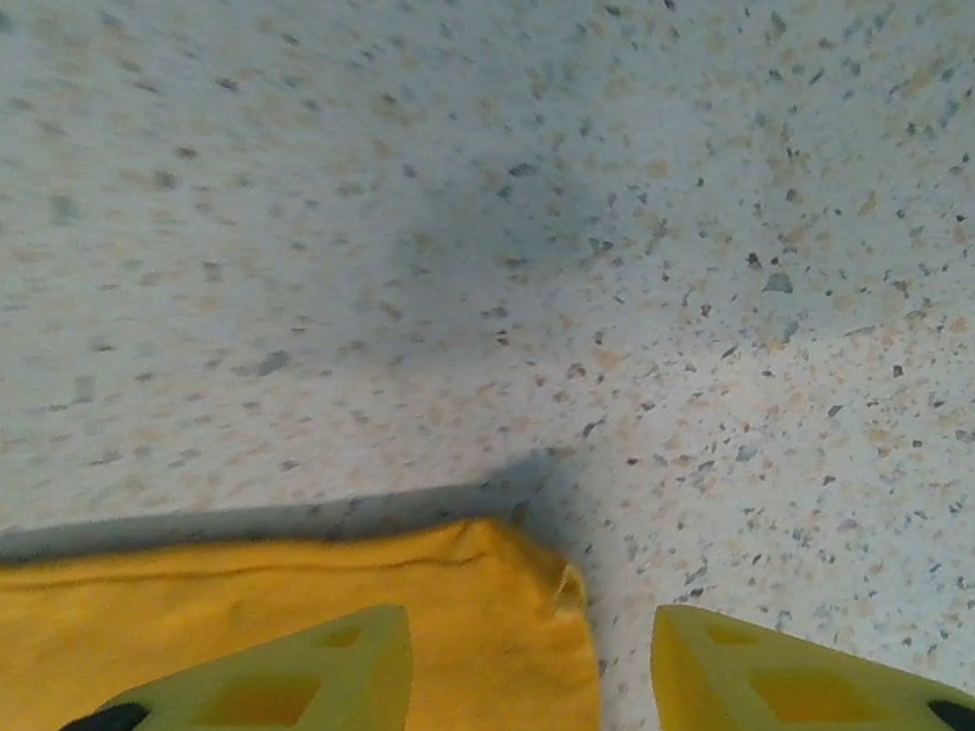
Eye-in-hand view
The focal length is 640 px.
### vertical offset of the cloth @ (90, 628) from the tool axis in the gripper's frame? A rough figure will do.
down by 0.03 meters

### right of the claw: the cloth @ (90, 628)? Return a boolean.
false

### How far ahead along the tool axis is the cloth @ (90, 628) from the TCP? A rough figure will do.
0.03 meters

